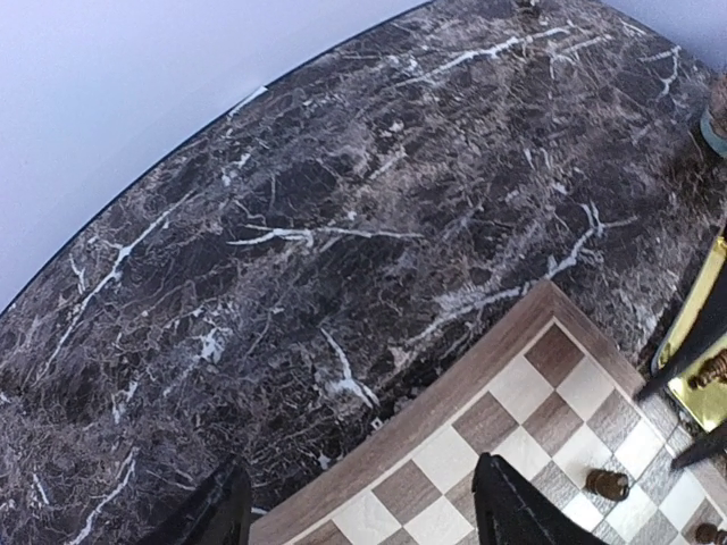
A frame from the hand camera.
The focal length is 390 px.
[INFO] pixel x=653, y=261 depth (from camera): 0.26 meters
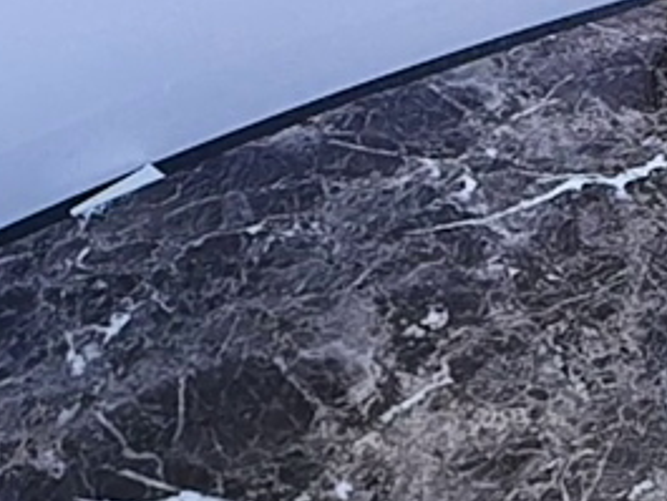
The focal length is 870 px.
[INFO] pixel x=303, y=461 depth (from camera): 0.37 meters
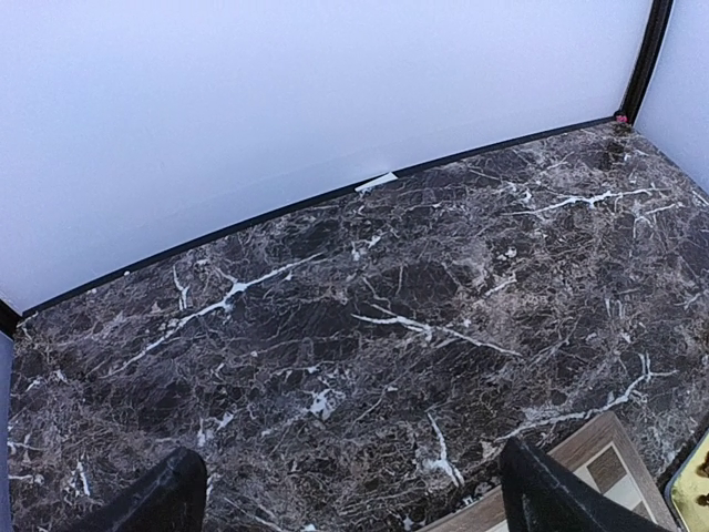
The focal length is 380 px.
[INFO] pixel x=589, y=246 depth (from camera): 0.40 meters
